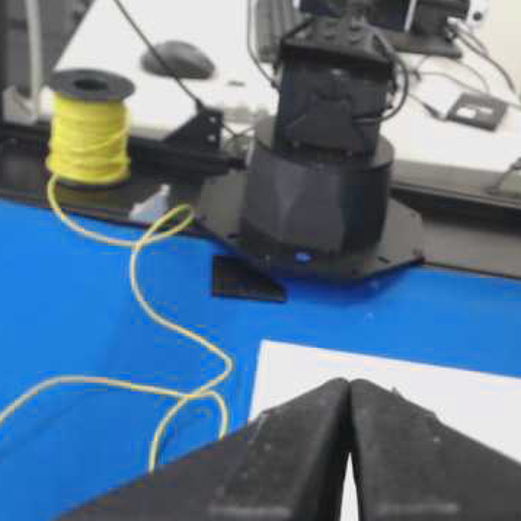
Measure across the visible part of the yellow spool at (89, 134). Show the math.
Physical size: about 9.7 cm
Endpoints: (87, 187), (92, 69)
Apparent size = sqrt((92 - 87)^2 + (187 - 69)^2) = 118 px
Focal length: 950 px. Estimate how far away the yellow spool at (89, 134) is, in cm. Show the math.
Depth = focal length * physical size / apparent size = 950 * 9.7 / 118 = 78.1 cm
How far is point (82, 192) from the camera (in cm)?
78.6
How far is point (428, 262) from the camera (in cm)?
77.3
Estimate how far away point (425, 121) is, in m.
1.19
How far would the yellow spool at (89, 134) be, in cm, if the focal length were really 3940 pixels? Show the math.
Depth = focal length * physical size / apparent size = 3940 * 9.7 / 118 = 323.9 cm
